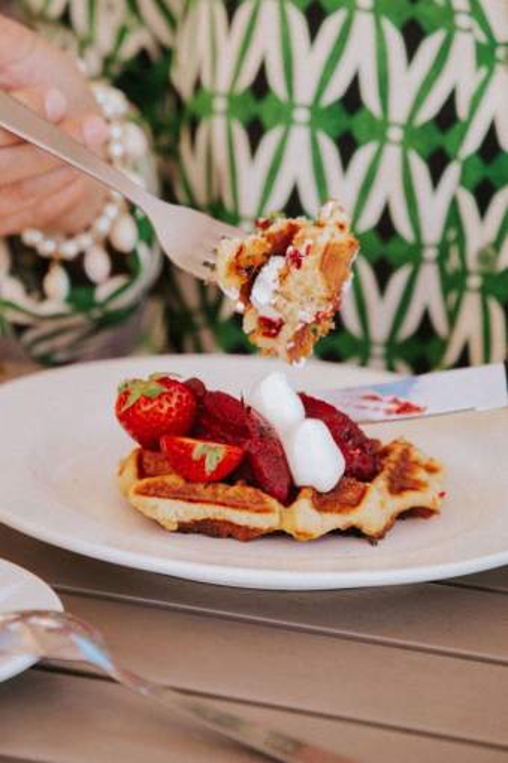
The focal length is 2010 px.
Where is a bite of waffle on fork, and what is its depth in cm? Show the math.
Location: (289, 279)
Edges: (254, 344), (332, 201)
Size in pixels = sqrt((332 - 254)**2 + (344 - 201)**2) = 163 px
Real size ~ 5.8 cm
Depth = focal length * real size / size in pixels = 2010 * 5.8 / 163 = 71.5 cm
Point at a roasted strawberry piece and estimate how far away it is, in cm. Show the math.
Location: (248, 437)
Edges: (205, 395), (290, 489)
Size in pixels = sqrt((290 - 205)**2 + (489 - 395)**2) = 127 px
Real size ~ 4.5 cm
Depth = focal length * real size / size in pixels = 2010 * 4.5 / 127 = 71.2 cm
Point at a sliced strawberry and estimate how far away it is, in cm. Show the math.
Location: (200, 458)
Edges: (162, 449), (238, 464)
Size in pixels = sqrt((238 - 162)**2 + (464 - 449)**2) = 77 px
Real size ~ 2.7 cm
Depth = focal length * real size / size in pixels = 2010 * 2.7 / 77 = 70.5 cm
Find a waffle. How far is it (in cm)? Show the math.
Location: (295, 518)
Edges: (130, 503), (444, 494)
Size in pixels = sqrt((444 - 130)**2 + (503 - 494)**2) = 314 px
Real size ~ 10.8 cm
Depth = focal length * real size / size in pixels = 2010 * 10.8 / 314 = 69.1 cm
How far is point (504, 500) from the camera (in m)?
0.732
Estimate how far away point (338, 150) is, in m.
0.966
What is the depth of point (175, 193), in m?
1.057
